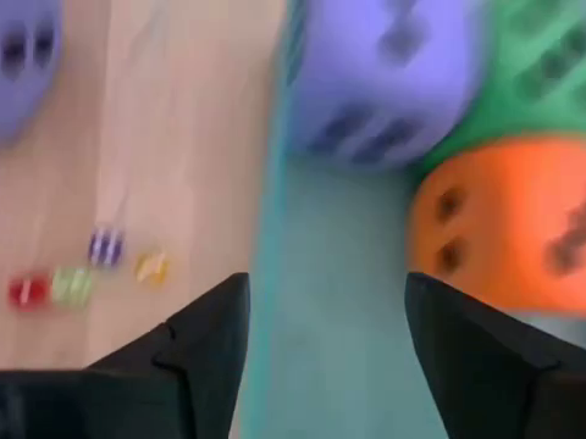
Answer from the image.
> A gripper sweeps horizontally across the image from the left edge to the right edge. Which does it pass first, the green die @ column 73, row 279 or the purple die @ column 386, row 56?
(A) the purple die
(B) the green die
B
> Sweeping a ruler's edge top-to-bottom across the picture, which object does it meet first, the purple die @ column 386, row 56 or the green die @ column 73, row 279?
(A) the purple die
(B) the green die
A
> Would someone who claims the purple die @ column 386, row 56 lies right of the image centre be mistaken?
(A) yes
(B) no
B
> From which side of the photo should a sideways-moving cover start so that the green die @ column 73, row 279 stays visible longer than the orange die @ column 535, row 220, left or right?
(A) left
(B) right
B
